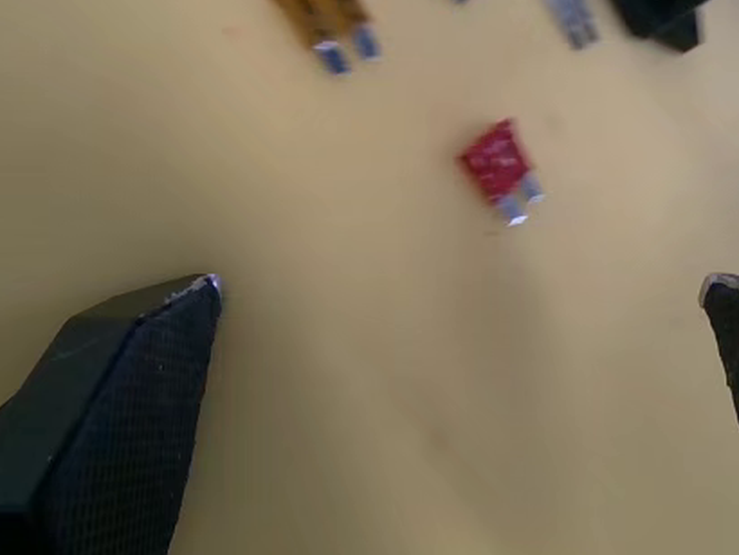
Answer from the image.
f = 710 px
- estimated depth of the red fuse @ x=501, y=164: 149 mm.
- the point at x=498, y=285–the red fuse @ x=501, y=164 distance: 27 mm.
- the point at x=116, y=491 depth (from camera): 69 mm.
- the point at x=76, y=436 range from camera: 62 mm.
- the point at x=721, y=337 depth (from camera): 96 mm.
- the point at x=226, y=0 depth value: 119 mm.
